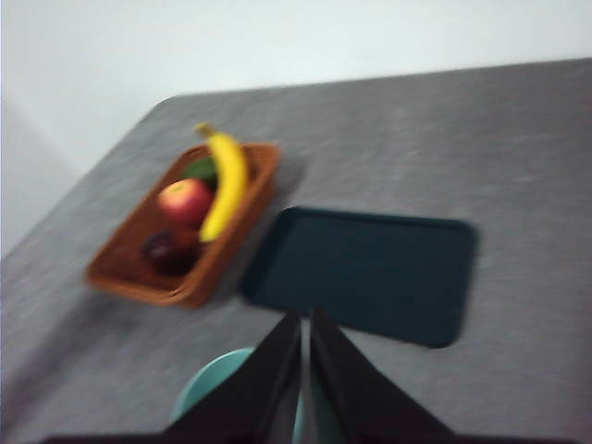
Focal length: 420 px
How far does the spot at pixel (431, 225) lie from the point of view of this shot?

about 49.9 cm

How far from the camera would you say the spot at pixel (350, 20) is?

about 73.1 cm

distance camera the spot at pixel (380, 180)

about 59.0 cm

